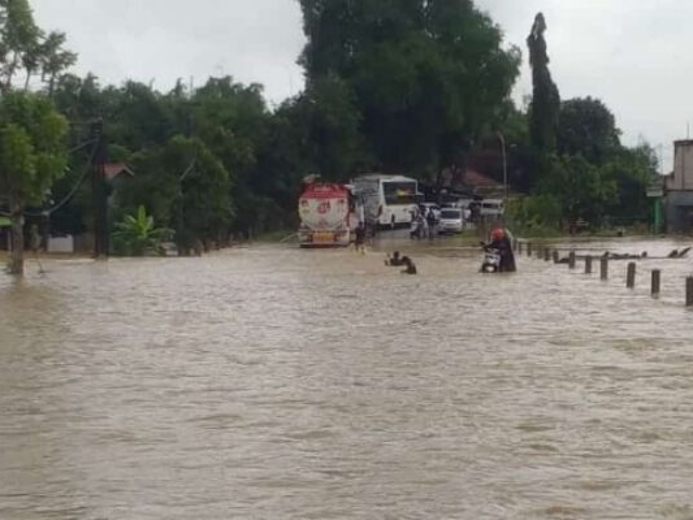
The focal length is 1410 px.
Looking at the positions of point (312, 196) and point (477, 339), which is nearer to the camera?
point (477, 339)

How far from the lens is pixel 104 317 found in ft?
78.7

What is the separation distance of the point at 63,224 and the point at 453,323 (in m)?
44.2

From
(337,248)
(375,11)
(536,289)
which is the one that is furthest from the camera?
(375,11)

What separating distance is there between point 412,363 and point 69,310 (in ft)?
34.8

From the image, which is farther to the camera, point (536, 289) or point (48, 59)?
point (48, 59)

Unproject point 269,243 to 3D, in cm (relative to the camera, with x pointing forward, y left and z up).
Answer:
(6592, 358, 76)

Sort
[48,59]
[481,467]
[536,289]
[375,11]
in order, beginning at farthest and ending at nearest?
[375,11] → [48,59] → [536,289] → [481,467]

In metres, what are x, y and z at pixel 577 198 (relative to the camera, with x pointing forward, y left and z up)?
(73.44, -12.02, 3.21)

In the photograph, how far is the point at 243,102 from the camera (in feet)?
247

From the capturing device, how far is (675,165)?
2816 inches

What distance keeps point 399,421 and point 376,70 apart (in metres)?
61.9

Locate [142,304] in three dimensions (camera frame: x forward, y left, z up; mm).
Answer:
(26762, 3871, -851)

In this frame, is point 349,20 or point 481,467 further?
point 349,20

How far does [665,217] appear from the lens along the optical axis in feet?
237

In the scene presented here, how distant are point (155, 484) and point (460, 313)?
1450 cm

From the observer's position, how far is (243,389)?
14.9m

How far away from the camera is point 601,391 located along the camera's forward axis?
1435cm

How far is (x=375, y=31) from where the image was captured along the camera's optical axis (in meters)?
75.8

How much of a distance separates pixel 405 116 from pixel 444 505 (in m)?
67.5

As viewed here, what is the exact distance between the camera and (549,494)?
9405 mm

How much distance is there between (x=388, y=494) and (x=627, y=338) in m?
11.0

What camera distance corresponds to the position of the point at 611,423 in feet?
40.5
